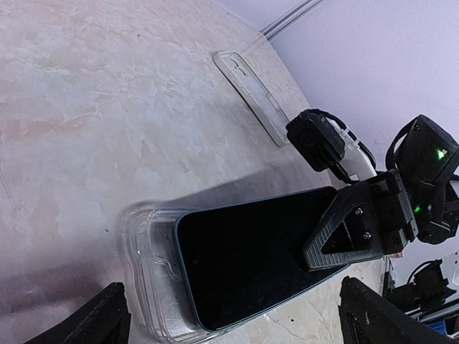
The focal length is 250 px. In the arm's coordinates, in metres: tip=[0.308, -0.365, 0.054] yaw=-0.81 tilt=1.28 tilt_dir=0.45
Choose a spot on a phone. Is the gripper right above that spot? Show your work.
Phone: pixel (242, 265)
Spot straight below the gripper: (170, 308)
Gap right in the image ≈ 0.030 m
Gap up in the image ≈ 0.028 m
Image right, in the arm's axes = (cos(yaw), sin(yaw)) = (cos(-0.81), sin(-0.81)) = (0.689, -0.724)
Image up, in the arm's axes = (-sin(yaw), cos(yaw)) = (0.724, 0.689)
Move = gap right × image right + gap up × image up = 0.030 × (0.689, -0.724) + 0.028 × (0.724, 0.689) = (0.041, -0.002) m
New position = tip + move = (0.308, -0.365) + (0.041, -0.002) = (0.349, -0.367) m
Length of the move = √(0.041² + (-0.002)²) = 0.041 m
Lined up (within 0.02 m)? 0.041 ≥ 0.02, so no
